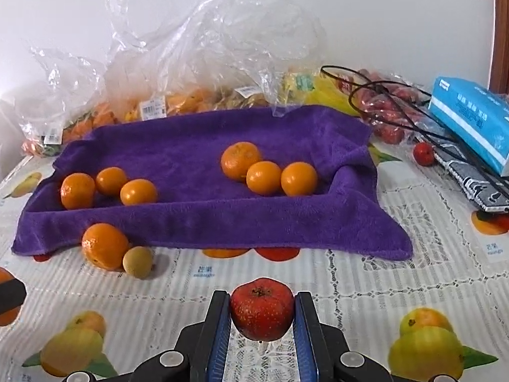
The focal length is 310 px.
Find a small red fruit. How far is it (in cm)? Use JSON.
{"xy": [262, 314], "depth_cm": 10.3}
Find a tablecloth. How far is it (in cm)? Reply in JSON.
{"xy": [431, 232], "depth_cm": 23.8}
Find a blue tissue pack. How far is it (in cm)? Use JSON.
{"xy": [486, 125], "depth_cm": 26.9}
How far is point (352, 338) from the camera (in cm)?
17.9
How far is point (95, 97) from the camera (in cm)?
35.1
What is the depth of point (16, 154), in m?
0.517
